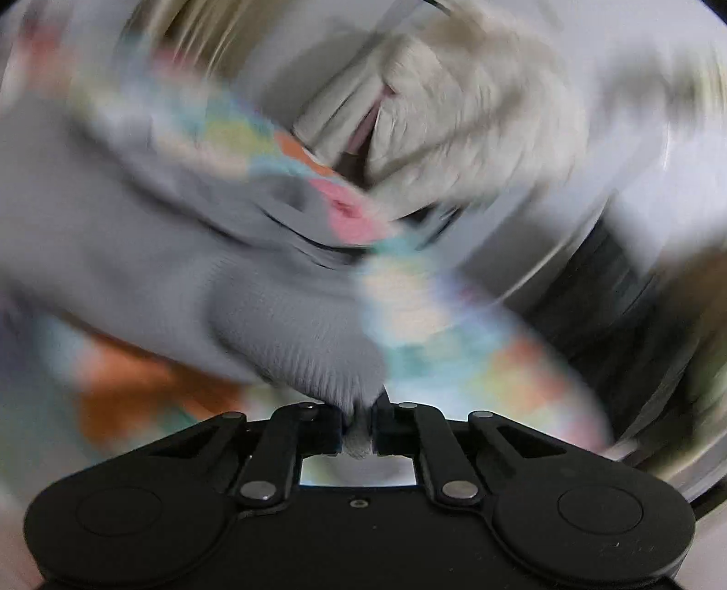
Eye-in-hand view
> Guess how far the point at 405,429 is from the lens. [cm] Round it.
Its depth is about 9 cm.
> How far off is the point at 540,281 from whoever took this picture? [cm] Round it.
Around 87 cm.
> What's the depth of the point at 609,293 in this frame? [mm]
729 mm, roughly.
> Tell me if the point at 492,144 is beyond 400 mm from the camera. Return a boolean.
True
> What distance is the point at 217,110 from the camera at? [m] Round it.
0.52 m.
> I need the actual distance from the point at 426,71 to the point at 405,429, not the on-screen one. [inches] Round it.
32 in
